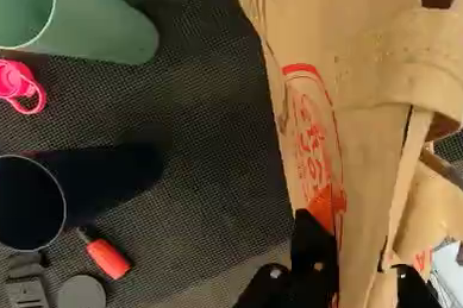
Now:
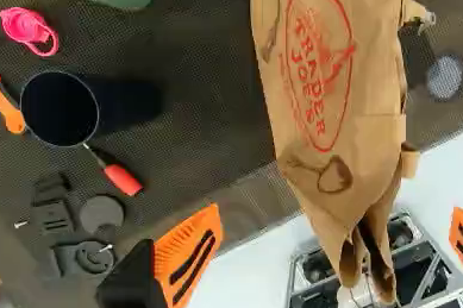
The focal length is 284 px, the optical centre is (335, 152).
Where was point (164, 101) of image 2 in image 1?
[164, 168]
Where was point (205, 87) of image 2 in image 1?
[212, 152]
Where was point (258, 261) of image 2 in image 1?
out of view
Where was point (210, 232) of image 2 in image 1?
moved
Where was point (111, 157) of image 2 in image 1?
[96, 232]
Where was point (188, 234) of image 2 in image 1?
moved
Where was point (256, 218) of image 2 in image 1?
hidden
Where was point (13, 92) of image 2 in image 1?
out of view
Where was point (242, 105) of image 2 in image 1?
[255, 174]
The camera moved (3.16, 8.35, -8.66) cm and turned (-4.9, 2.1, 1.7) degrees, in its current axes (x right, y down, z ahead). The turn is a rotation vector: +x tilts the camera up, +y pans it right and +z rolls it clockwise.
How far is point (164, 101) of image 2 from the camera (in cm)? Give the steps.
Match in image 1: (164, 168)
Lens distortion: small
With the camera's turn undone = (164, 168) rotated by (4.9, -2.1, -1.7) degrees = (150, 149)
Parallax in y = 149 − 101 = 48 px
Pixels from centre = 149 − 152 = -3 px
Depth = (focal length × move down − pixels from centre × move ahead) / parallax = (284 × 8.35 − (-3) × (-8.66)) / 48 = (2371.4 − 25.98) / 48 = 2345.42 / 48 = 48.9 cm
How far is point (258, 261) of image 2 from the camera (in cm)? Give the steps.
Match in image 1: out of view, so can't triangulate
Estimated depth ≈ 128.3 cm
